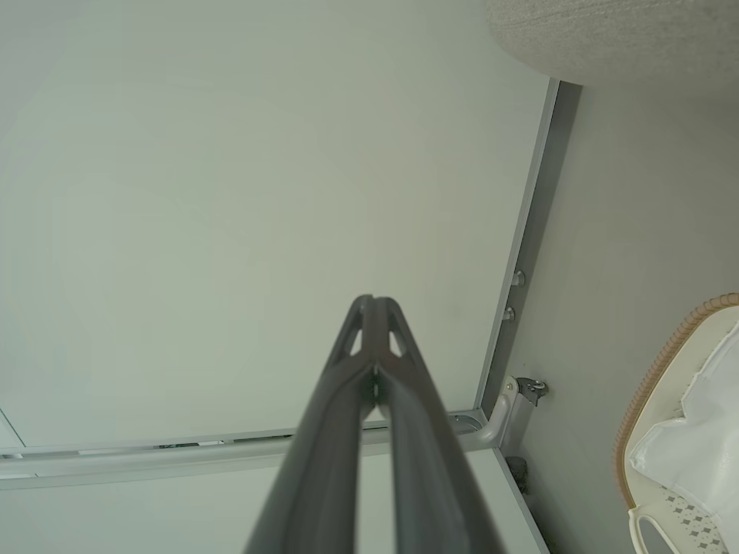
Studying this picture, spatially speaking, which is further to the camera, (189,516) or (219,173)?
(189,516)

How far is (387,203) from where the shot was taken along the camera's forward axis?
75.5 centimetres

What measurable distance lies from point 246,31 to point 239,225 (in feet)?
1.022

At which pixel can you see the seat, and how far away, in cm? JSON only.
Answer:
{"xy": [678, 38], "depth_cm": 19.6}

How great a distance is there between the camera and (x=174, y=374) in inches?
33.68

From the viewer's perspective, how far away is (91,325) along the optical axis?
2.491 ft

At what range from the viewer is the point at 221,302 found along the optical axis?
0.791m

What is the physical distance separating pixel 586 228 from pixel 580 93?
253 mm

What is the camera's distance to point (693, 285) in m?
0.516

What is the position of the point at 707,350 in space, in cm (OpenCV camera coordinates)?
(34.1, 7.3, 37.1)

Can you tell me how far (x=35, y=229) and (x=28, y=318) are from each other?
20.5 cm

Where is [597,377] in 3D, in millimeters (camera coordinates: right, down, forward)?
(430, 188, 703)

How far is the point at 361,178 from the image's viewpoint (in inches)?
28.54

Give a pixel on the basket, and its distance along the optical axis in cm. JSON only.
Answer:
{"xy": [663, 354], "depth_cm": 38.1}

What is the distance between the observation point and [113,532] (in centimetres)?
73.9

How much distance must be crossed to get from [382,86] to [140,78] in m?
0.380

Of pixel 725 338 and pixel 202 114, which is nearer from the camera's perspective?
pixel 725 338

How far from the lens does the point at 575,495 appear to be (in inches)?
29.90

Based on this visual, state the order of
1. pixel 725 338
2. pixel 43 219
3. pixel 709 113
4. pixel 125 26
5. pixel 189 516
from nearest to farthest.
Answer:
1. pixel 725 338
2. pixel 709 113
3. pixel 125 26
4. pixel 43 219
5. pixel 189 516
